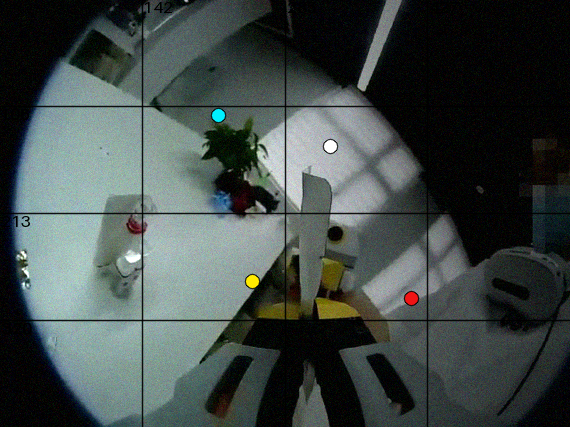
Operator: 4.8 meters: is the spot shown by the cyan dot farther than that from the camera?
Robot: no
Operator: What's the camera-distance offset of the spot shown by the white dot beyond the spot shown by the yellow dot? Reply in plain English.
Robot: Measured from the camera, the spot shown by the white dot sits behind the spot shown by the yellow dot by 1.58 meters.
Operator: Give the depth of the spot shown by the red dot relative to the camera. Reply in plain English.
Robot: The camera sees the spot shown by the red dot at a depth of 2.40 meters.
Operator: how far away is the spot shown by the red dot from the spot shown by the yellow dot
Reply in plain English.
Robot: The spot shown by the yellow dot and the spot shown by the red dot sit about 2.74 meters from each other.
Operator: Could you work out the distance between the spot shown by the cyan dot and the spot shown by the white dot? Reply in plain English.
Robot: Measured point to point, the spot shown by the cyan dot and the spot shown by the white dot are 1.62 meters apart.
